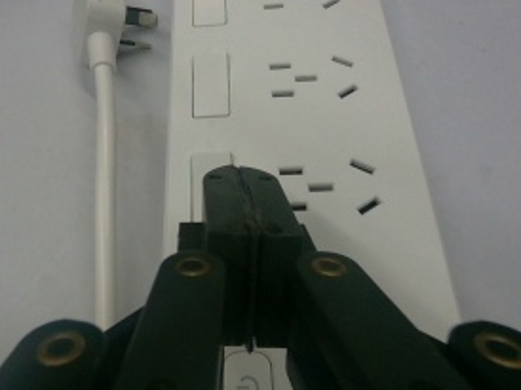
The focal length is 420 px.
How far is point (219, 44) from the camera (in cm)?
16.3
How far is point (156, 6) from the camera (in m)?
0.21
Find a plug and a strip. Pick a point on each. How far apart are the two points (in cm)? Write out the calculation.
Plug: at (99, 6), depth ≈ 16.4 cm
Strip: at (312, 111), depth ≈ 14.7 cm
Gap in the image plane ≈ 9.1 cm
Depth gap = 16.4 - 14.7 = 1.7 cm
Straight-line distance = sqrt(gap in the image plane^2 + depth gap^2) = sqrt(9.1^2 + 1.7^2) = 9.3 cm
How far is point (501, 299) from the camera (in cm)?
13.8
